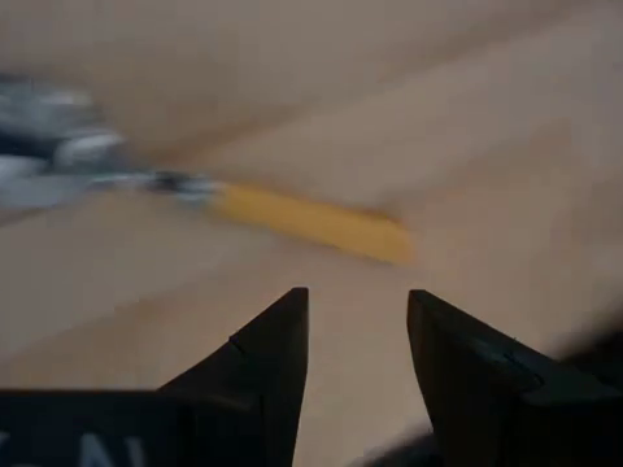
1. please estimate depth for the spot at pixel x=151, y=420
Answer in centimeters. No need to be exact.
Approximately 3 cm.
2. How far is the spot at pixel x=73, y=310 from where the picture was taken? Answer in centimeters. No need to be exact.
17 cm from the camera.
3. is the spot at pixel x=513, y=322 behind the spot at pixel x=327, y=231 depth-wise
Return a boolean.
true
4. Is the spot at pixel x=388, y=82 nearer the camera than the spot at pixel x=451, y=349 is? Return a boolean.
false
